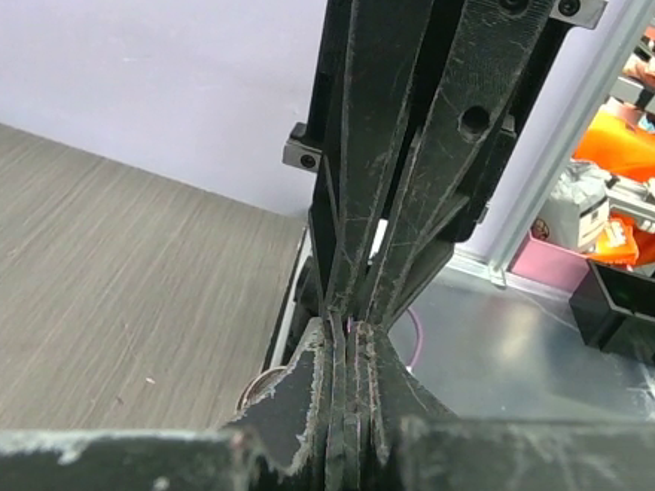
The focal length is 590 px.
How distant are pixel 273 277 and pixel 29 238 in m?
0.27

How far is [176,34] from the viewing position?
76.2cm

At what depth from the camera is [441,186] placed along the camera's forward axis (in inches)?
6.21

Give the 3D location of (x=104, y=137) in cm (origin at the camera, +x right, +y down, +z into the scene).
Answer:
(-31.3, -15.2, 84.6)

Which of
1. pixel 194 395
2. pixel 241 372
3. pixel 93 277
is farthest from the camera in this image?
pixel 93 277

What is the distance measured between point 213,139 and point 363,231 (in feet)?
2.31

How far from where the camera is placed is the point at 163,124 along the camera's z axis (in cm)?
82.6

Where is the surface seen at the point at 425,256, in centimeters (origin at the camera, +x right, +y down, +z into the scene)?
(3.3, 0.4, 19.3)

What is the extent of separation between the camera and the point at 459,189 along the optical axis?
0.601 ft

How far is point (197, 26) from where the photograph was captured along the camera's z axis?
75.3 centimetres

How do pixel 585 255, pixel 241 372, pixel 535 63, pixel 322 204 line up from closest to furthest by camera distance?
pixel 535 63, pixel 322 204, pixel 241 372, pixel 585 255

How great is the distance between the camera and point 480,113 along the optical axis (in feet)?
0.52

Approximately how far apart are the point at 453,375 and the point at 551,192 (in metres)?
0.33

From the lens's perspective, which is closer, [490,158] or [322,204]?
[490,158]

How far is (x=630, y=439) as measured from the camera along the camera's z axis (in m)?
0.03

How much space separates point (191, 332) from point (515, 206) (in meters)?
0.50

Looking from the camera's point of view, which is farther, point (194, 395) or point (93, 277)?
point (93, 277)

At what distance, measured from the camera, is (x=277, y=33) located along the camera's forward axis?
747 mm

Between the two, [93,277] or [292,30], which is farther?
[292,30]

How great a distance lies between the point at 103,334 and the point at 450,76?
0.51 metres

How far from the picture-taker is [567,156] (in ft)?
2.56

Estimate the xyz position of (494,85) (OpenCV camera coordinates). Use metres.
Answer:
(0.045, -0.043, 0.154)

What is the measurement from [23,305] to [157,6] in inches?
15.82
